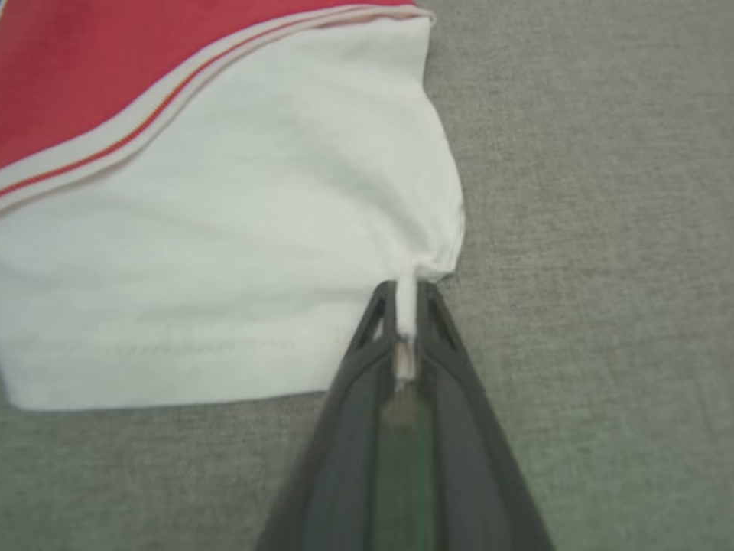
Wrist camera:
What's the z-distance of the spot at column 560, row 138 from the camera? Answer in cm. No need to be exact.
About 11 centimetres.
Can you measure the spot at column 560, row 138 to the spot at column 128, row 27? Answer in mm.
Looks like 147 millimetres.
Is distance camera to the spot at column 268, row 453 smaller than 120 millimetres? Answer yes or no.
yes
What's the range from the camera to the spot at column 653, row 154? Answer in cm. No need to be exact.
Close to 11 centimetres.
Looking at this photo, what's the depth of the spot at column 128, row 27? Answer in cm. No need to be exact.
Approximately 13 centimetres.
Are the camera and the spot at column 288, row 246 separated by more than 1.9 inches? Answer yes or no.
yes
